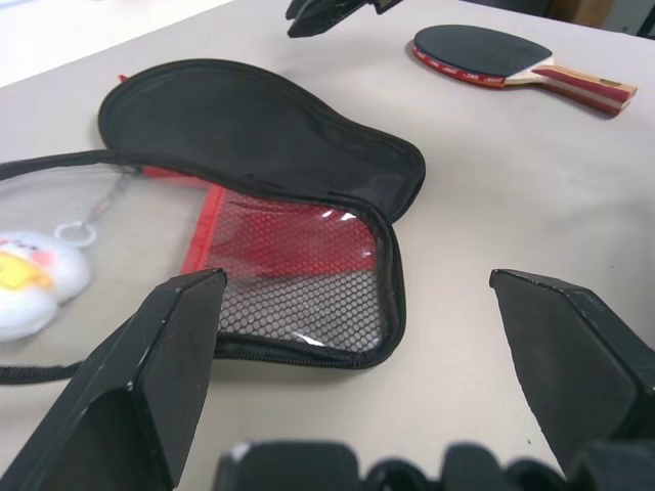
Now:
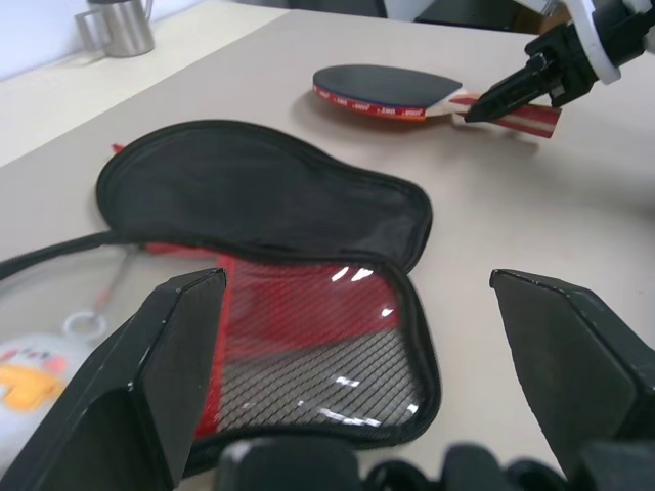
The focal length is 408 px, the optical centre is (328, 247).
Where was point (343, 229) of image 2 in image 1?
[336, 177]
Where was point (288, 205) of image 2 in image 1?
[286, 149]
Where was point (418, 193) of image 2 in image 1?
[413, 155]
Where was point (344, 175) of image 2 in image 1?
[345, 129]
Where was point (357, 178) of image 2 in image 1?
[357, 133]
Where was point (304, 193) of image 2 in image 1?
[303, 141]
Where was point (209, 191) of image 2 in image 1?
[210, 127]
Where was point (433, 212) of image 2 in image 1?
[425, 173]
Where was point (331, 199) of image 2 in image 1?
[328, 149]
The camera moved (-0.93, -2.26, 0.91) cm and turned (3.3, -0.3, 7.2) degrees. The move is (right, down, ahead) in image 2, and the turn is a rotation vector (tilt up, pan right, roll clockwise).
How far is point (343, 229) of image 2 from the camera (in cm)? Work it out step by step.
Match in image 1: (336, 177)
Lens distortion: small
Corrected for the turn = (336, 177) rotated by (-3.3, 0.3, -7.2) degrees = (331, 200)
Shift in y = 200 - 229 = -29 px
Pixels from centre = 200 - 247 = -47 px
Depth = (focal length * move down - pixels from centre * move ahead) / shift = (408 * (-2.26) - (-47) * 0.91) / (-29) = (-922.08 - (-42.77)) / (-29) = -879.31 / (-29) = 30.3 cm
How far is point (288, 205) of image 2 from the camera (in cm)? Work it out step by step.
Match in image 1: (286, 149)
Lens distortion: small
Corrected for the turn = (286, 149) rotated by (-3.3, 0.3, -7.2) degrees = (278, 179)
Shift in y = 179 - 205 = -26 px
Pixels from centre = 179 - 247 = -68 px
Depth = (focal length * move down - pixels from centre * move ahead) / shift = (408 * (-2.26) - (-68) * 0.91) / (-26) = (-922.08 - (-61.88)) / (-26) = -860.2 / (-26) = 33.1 cm
